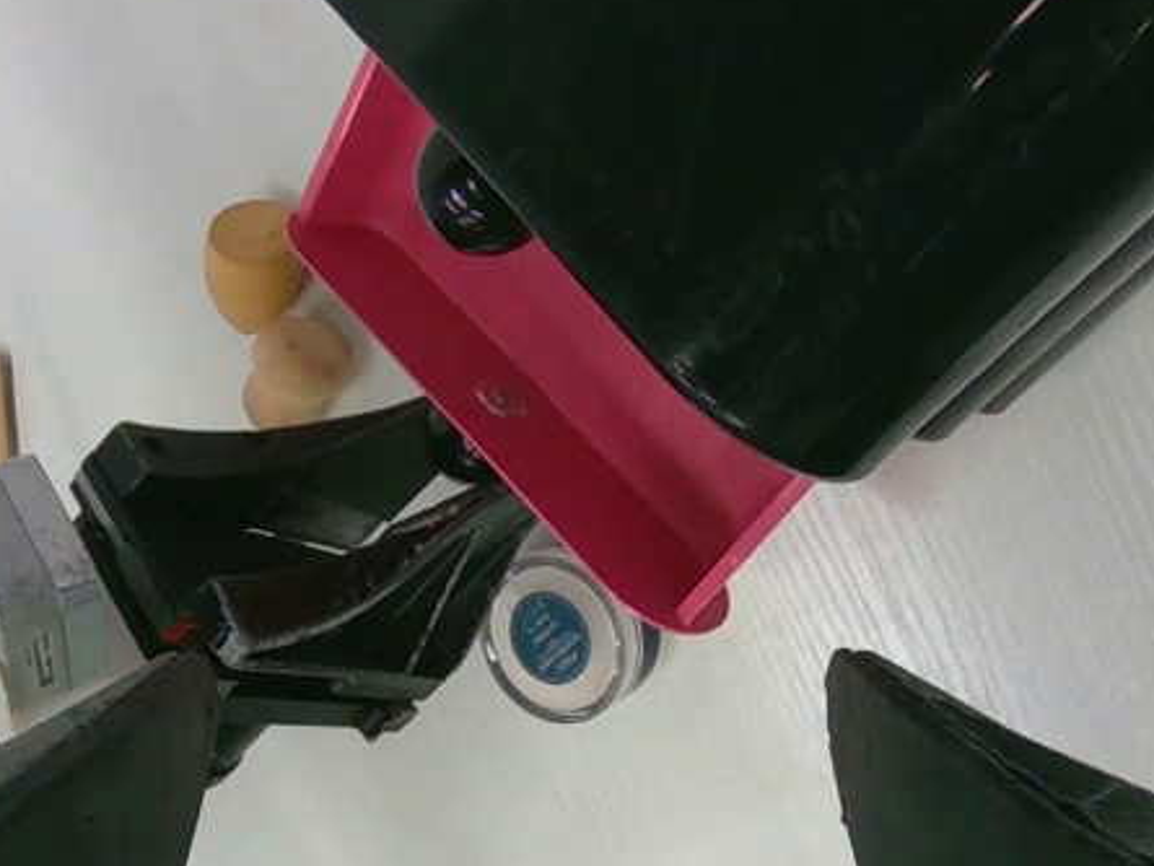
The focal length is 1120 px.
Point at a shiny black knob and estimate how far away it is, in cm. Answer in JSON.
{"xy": [470, 216], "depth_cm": 22.8}
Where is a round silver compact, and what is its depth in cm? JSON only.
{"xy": [571, 646], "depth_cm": 40.3}
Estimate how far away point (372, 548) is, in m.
0.304
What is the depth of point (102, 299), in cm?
54.8
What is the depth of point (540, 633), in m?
0.410
